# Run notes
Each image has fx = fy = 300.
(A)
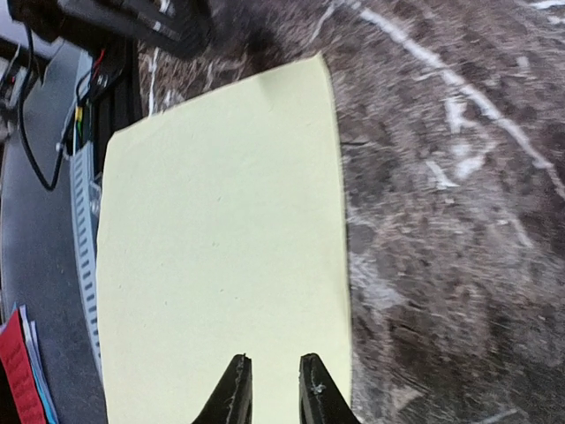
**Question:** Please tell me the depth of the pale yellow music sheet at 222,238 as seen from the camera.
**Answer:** 7.1 inches

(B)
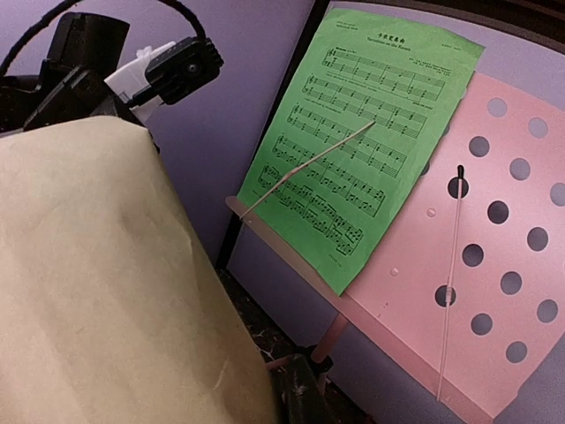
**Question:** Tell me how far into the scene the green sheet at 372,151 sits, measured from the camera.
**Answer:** 11.4 inches

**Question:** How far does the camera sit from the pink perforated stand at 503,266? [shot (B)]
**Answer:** 7.8 inches

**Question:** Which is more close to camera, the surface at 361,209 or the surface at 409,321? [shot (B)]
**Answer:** the surface at 409,321

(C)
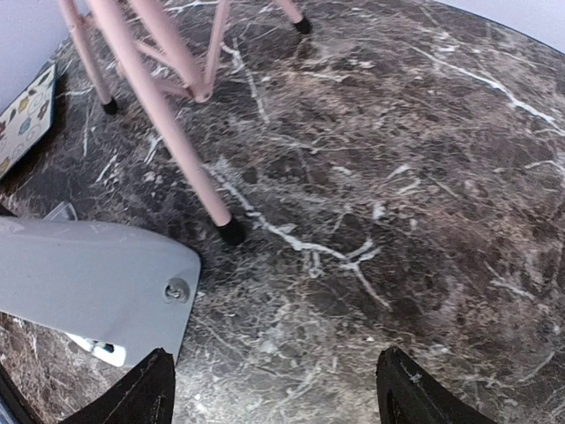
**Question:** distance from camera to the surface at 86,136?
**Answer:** 13.5 inches

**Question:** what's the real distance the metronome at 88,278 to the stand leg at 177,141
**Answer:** 3.8 inches

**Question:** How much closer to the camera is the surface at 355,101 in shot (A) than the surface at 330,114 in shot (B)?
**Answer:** 6.7 inches

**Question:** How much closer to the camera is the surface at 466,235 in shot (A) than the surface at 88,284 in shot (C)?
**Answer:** 1.0 inches

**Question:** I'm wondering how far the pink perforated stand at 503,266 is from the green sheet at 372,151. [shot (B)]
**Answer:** 6.6 inches

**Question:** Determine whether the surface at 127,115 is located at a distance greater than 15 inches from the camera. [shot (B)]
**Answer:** no

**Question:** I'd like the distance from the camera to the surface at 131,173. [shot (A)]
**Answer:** 9.1 inches

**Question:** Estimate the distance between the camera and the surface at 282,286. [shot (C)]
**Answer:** 9.1 inches

